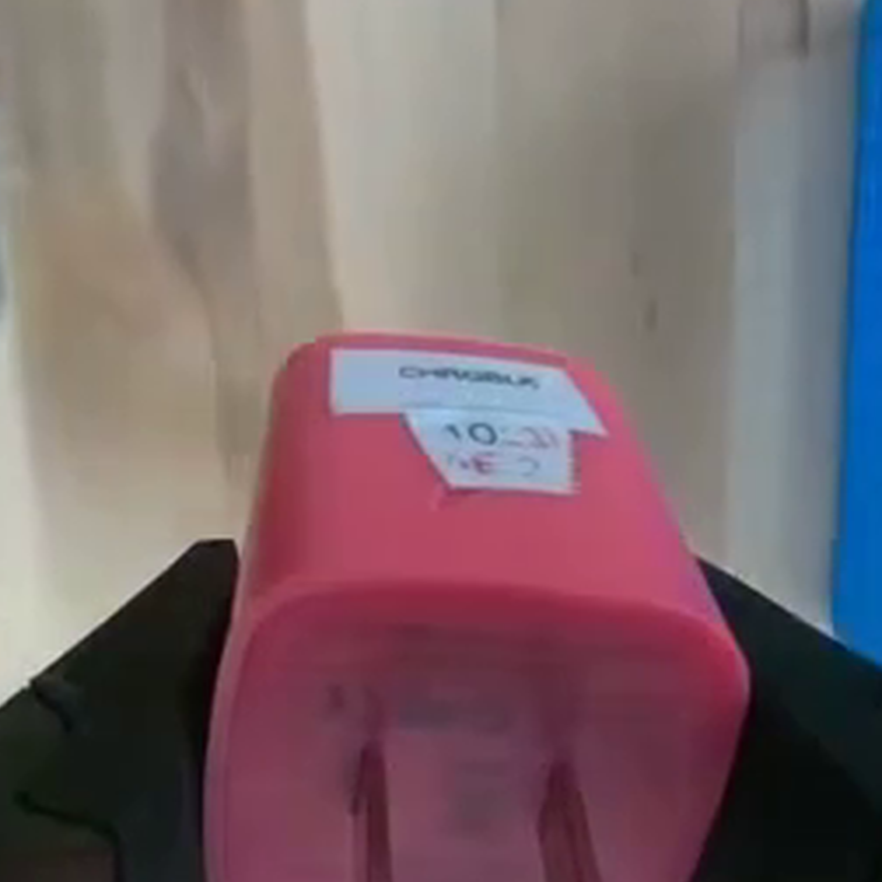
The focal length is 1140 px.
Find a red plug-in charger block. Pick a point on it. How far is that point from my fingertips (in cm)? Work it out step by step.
Where the fingertips would meet: pixel (448, 601), depth ~ 10.9 cm
Red plug-in charger block: pixel (477, 708), depth ~ 7.2 cm
Ahead = object depth - fingertip depth = 7.2 - 10.9 = -3.7 cm
Right of the fingertips ~ -0.2 cm
Down from the fingertips ~ 0.0 cm
Total distance = sqrt(ahead**2 + right**2 + down**2) = sqrt((-3.7)**2 + (-0.2)**2 + 0.0**2) = 3.7 cm
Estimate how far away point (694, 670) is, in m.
0.072
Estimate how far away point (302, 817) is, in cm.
7.5
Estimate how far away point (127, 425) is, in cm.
21.5
